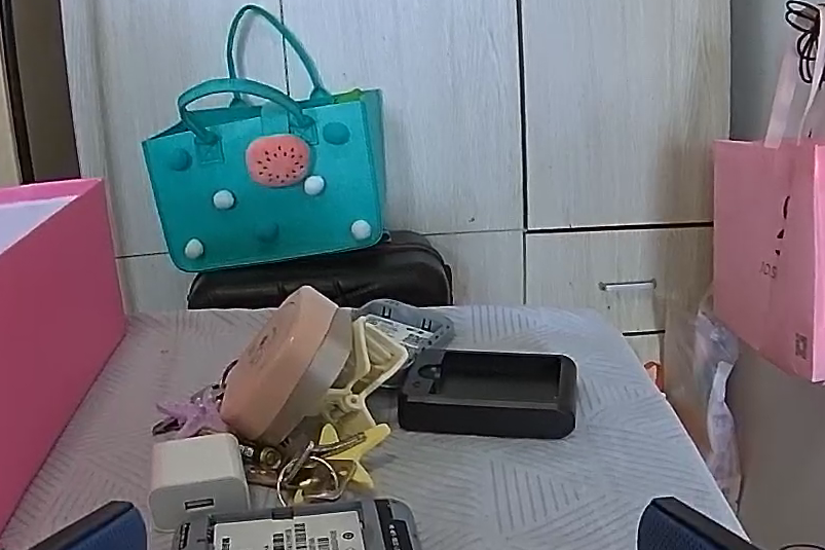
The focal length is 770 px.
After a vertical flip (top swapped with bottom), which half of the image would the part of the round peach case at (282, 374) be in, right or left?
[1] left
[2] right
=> 1
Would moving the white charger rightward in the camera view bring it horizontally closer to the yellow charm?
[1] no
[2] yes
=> 2
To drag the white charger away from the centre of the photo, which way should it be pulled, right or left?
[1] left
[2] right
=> 1
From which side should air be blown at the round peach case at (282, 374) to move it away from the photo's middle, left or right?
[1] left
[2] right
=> 2
